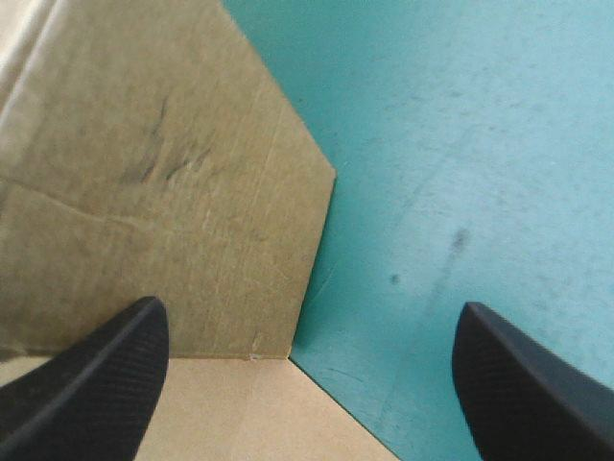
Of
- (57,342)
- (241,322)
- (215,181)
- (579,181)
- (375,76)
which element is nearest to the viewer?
(57,342)

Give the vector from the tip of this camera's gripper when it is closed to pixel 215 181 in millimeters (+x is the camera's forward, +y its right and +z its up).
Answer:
(20, -28, 40)

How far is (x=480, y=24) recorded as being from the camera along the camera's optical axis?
253mm

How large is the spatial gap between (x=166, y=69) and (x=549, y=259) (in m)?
0.191

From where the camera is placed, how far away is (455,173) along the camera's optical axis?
24.2cm

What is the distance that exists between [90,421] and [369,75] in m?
0.227

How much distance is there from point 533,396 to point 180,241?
9.2 centimetres

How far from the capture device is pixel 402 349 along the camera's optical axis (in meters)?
0.233

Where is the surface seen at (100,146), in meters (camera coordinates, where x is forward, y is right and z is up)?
(0.099, -0.043, 0.013)

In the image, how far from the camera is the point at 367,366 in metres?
0.236

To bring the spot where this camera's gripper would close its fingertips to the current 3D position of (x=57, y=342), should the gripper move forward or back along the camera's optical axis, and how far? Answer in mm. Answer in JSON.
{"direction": "back", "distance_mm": 24}

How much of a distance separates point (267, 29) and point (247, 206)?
16.8cm

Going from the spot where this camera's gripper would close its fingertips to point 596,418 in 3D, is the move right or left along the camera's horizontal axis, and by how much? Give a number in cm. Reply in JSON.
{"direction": "right", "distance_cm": 4.2}

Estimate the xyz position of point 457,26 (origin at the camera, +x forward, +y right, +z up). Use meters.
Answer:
(0.257, 0.081, 0.098)

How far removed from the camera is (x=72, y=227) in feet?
0.319

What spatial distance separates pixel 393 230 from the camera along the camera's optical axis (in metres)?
0.246

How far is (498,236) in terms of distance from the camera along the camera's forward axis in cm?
23.0

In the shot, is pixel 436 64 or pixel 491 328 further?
pixel 436 64

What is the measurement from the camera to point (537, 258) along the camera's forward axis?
0.223 m

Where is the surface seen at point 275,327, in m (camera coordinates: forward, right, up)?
(0.226, -0.014, -0.057)

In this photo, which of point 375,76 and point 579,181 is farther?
point 375,76

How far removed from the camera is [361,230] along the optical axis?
0.823ft

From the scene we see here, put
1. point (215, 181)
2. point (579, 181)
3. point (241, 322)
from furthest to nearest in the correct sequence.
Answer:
point (579, 181) → point (241, 322) → point (215, 181)

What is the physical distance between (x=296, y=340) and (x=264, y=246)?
0.272ft

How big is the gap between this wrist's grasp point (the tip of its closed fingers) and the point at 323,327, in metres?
0.128

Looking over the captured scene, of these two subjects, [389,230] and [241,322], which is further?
[389,230]

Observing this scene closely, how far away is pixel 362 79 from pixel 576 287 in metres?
0.150
